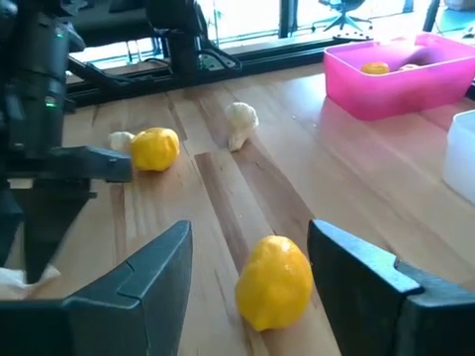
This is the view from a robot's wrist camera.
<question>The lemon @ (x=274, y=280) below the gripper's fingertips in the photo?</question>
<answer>yes</answer>
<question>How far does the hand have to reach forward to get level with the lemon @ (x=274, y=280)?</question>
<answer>0.074 m</answer>
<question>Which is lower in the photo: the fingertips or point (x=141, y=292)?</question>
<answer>point (x=141, y=292)</answer>
